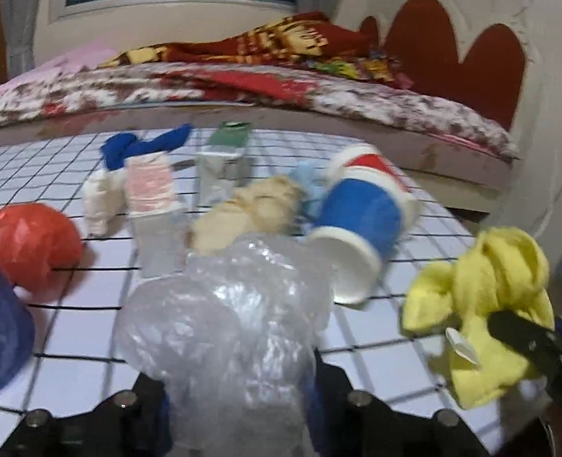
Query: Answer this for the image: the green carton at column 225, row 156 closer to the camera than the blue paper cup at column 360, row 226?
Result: No
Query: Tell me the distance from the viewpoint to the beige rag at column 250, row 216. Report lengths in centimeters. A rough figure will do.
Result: 21 centimeters
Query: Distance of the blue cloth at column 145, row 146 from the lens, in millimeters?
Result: 303 millimeters
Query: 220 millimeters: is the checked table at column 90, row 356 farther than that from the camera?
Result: No
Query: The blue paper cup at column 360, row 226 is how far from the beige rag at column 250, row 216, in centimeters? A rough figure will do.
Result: 8 centimeters
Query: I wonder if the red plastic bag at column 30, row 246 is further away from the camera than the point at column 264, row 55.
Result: No
